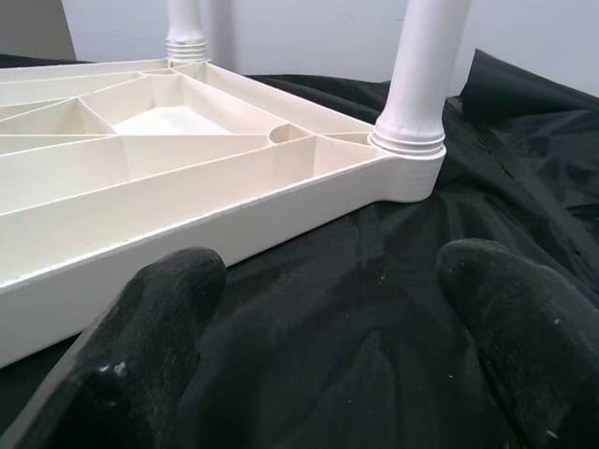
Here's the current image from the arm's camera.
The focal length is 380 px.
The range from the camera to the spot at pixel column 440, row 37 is 211 millimeters.
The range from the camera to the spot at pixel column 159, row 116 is 369 millimeters.
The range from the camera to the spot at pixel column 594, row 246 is 226 millimeters.
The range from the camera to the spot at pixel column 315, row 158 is 262 millimeters.
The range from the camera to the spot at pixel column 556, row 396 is 61 millimeters.
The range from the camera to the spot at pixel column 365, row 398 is 129 millimeters.
